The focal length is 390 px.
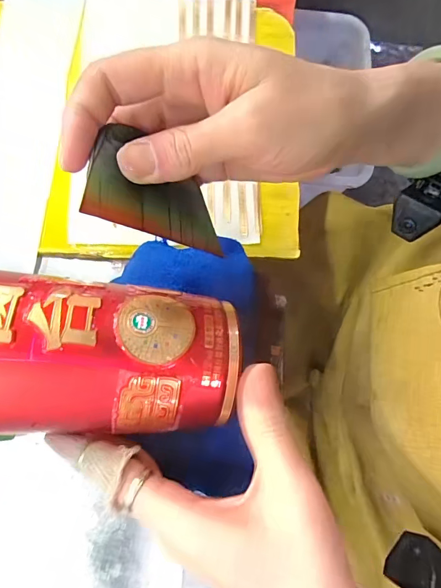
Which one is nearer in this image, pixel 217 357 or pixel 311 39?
pixel 217 357

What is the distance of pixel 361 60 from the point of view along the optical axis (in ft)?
3.294

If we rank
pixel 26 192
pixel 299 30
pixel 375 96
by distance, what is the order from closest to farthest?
pixel 375 96, pixel 26 192, pixel 299 30

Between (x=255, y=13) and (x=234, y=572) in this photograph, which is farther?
(x=255, y=13)

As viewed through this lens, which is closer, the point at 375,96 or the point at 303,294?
the point at 375,96

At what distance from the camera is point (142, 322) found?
0.194 m

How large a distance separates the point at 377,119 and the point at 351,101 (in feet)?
0.071

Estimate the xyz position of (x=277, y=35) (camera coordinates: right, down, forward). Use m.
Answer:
(0.052, -0.237, 0.359)

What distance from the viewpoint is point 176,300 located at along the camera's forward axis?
21.2cm

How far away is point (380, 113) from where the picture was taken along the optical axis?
0.182 m

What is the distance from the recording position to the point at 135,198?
178 millimetres

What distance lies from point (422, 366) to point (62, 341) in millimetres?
161

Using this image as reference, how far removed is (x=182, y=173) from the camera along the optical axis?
0.180 m

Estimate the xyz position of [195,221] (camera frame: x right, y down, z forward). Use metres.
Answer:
(-0.013, -0.039, 0.212)

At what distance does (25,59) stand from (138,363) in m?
0.330

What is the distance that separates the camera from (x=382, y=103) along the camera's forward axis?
0.181m

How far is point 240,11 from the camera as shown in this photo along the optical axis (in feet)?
1.216

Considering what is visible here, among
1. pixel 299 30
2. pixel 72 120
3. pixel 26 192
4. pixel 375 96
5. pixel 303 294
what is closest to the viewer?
pixel 72 120

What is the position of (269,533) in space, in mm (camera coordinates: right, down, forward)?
(21, 104, 170)

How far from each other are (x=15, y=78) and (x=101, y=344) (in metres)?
0.305

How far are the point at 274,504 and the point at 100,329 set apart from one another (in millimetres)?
113

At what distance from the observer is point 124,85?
169 millimetres

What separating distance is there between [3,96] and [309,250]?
1.037ft
